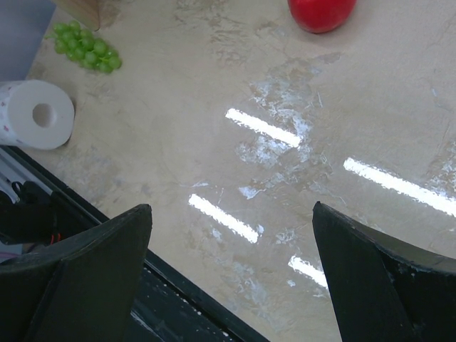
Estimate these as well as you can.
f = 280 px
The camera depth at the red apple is 12 inches.
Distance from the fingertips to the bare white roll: 18 inches.
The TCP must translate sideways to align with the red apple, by 4 inches to the right.
